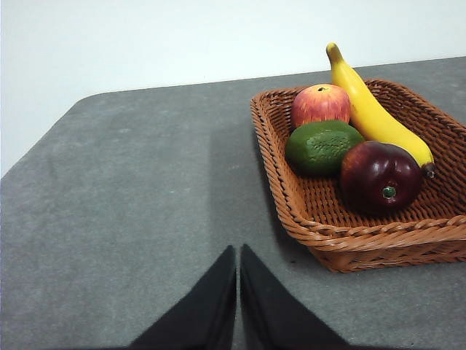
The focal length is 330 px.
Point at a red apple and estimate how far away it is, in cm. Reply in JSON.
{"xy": [320, 104], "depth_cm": 36.6}
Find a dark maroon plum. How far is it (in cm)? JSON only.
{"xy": [380, 176], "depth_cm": 26.7}
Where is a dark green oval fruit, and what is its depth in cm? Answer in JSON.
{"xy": [322, 147], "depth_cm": 32.0}
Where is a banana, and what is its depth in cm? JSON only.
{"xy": [375, 112], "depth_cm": 36.7}
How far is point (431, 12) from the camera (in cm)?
66.0
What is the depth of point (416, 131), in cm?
36.3
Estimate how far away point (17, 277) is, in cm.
27.6
